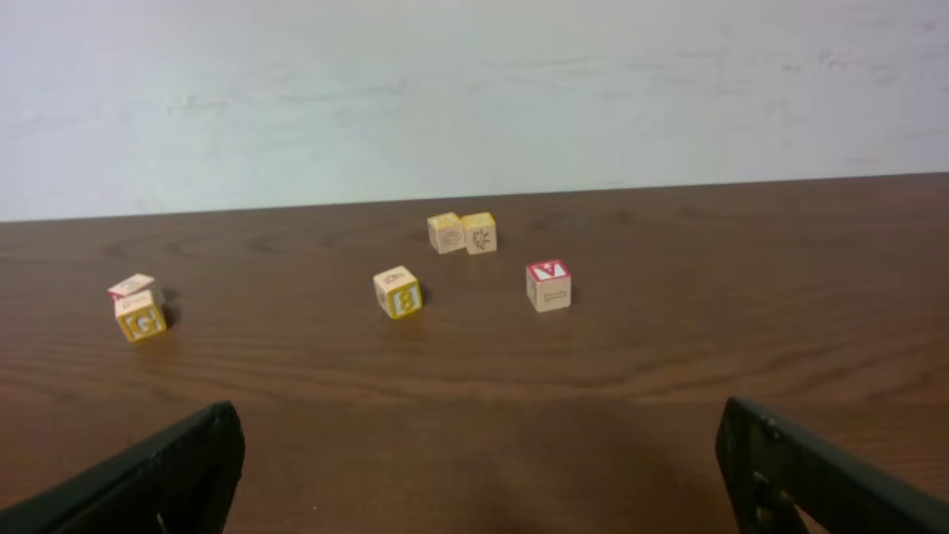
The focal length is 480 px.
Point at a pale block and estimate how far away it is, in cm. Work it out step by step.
Pixel: (447, 229)
Edge pixels: (442, 214), (450, 252)
Size in the image = √((450 - 442)² + (252 - 214)²) = 39 px
Actual size ≈ 3.9 cm
Depth = focal length × actual size / size in the image = 480 × 3.9 / 39 = 48.0 cm
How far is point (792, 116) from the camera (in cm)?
52.7
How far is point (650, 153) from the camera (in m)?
0.564
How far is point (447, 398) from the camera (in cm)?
32.6
